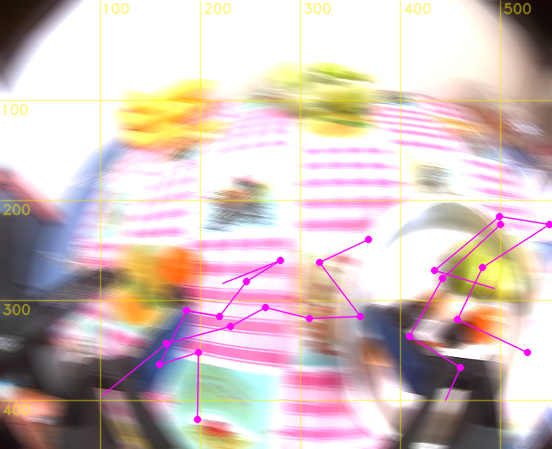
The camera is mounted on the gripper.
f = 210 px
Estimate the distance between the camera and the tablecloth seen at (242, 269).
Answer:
Close to 20.1 cm.
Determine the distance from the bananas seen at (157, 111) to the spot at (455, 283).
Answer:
51.5 cm
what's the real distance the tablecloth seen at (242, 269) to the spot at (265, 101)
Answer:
Estimated: 32.2 cm.
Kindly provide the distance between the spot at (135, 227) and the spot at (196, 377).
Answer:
Roughly 22.4 cm in a straight line.
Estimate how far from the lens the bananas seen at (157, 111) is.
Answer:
Depth: 29.3 cm.
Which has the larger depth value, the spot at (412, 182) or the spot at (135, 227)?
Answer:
The spot at (135, 227) is the more distant one.
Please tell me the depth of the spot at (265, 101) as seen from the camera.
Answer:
33.4 cm from the camera.
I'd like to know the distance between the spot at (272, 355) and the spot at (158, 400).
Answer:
Around 14.5 cm, point to point.
